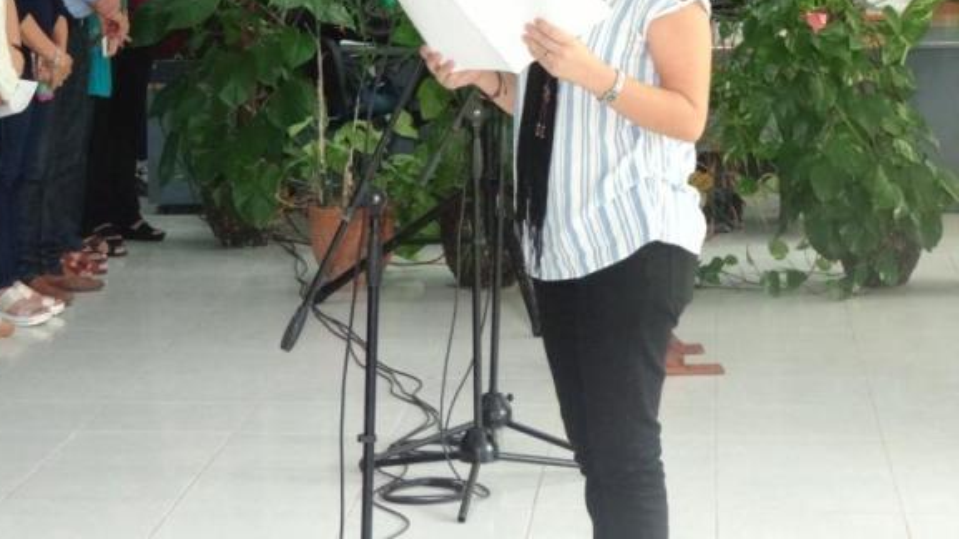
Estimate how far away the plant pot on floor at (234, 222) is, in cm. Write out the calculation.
Opposite edges: (203, 197), (259, 246)
True size ≈ 28.9 cm
Size in pixels = sqrt((259 - 203)^2 + (246 - 197)^2) = 74 px
Focal length ≈ 2090 px
Depth = focal length * true size / size in pixels = 2090 * 28.9 / 74 = 816.2 cm
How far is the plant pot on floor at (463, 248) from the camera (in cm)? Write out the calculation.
Opposite edges: (443, 205), (512, 284)
True size ≈ 34.7 cm
Size in pixels = sqrt((512 - 443)^2 + (284 - 205)^2) = 105 px
Depth = focal length * true size / size in pixels = 2090 * 34.7 / 105 = 690.7 cm
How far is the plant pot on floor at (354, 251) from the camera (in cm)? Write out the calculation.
Opposite edges: (306, 225), (396, 225)
True size ≈ 30.3 cm
Size in pixels = 396 - 306 = 90 px
Depth = focal length * true size / size in pixels = 2090 * 30.3 / 90 = 703.6 cm
